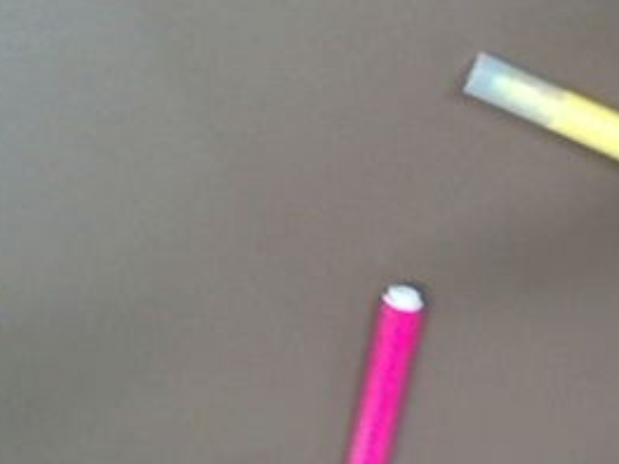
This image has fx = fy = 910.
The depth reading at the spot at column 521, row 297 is 36 cm.
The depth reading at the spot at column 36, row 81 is 35 cm.
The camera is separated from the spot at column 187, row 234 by 36 cm.
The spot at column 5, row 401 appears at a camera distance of 39 cm.
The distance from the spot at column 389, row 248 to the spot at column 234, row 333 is 7 cm.
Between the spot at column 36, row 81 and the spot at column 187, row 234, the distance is 8 cm.
